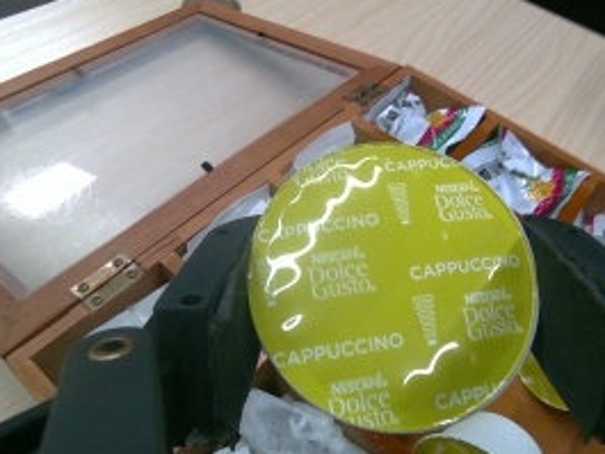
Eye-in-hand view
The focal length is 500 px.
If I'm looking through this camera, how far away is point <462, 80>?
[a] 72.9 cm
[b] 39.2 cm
b
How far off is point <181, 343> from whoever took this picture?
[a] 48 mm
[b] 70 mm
b
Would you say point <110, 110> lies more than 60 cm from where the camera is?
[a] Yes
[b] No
b
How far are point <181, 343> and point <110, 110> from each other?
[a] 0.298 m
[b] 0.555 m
a
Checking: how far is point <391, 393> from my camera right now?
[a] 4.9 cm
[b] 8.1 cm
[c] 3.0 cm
b
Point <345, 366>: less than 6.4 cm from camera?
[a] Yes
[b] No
b
